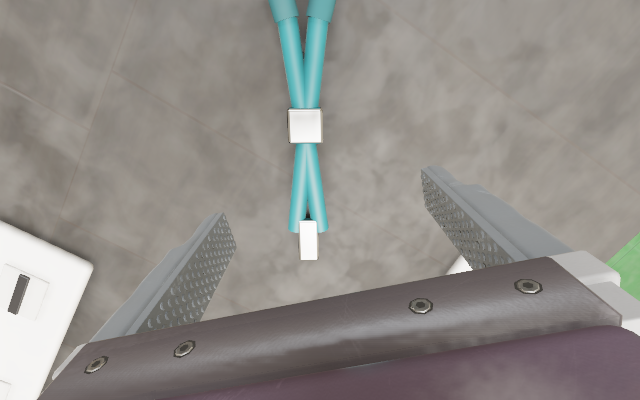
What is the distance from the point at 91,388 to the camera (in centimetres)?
6.6

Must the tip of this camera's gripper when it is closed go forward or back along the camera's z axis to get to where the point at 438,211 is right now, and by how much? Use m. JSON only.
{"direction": "back", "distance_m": 0.031}

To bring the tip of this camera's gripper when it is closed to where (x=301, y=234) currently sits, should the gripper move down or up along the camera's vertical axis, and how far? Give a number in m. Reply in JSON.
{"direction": "down", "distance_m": 0.027}

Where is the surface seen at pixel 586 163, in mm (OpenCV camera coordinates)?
(245, -34, 302)

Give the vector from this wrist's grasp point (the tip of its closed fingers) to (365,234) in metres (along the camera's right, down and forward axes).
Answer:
(0.043, 0.029, 0.145)

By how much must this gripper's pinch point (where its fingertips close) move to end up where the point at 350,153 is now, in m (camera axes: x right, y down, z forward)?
(0.026, -0.048, 0.115)

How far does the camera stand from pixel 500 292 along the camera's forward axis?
64mm

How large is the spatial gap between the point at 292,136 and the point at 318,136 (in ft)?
0.07

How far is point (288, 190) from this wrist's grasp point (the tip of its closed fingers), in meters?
0.13

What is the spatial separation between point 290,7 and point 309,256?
0.700 feet

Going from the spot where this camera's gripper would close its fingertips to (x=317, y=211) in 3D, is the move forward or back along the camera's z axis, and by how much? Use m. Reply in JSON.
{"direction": "forward", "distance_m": 0.119}

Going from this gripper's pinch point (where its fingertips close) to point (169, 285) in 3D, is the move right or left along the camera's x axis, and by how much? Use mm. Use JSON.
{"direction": "left", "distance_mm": 58}

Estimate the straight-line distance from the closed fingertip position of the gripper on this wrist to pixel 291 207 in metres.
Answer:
0.12

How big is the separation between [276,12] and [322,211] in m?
0.17

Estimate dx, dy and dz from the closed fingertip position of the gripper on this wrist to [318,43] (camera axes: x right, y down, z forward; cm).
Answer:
(-0.4, -12.6, 6.6)

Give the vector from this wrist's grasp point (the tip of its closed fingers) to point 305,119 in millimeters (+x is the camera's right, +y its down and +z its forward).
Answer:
(-14, -72, 85)

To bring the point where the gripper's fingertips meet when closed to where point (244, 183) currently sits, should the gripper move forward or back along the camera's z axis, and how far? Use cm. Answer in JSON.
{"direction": "forward", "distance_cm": 12.6}

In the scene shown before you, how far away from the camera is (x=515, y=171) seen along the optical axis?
305 mm

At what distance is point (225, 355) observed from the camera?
0.07 meters

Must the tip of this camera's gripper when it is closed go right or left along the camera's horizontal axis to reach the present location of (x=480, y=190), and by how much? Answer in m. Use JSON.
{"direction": "right", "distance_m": 0.062}
